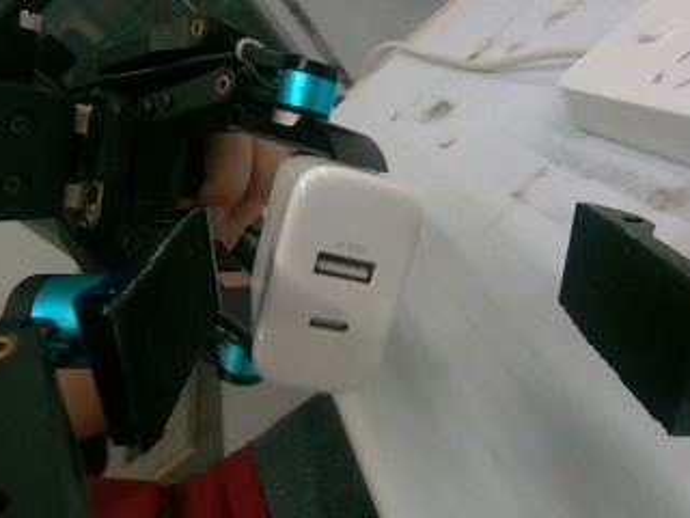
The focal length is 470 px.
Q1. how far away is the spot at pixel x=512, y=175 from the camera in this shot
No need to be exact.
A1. Approx. 10in

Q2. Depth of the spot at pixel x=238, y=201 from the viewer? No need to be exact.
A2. Approx. 8in

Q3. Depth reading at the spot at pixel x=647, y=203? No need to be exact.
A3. Approx. 8in

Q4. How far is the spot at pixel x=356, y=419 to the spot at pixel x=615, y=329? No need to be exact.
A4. Approx. 6in

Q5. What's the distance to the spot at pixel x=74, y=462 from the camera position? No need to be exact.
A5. Approx. 2in

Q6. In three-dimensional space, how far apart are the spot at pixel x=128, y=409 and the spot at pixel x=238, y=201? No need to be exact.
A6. Approx. 5in

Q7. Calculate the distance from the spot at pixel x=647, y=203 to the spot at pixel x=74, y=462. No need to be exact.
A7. Approx. 9in

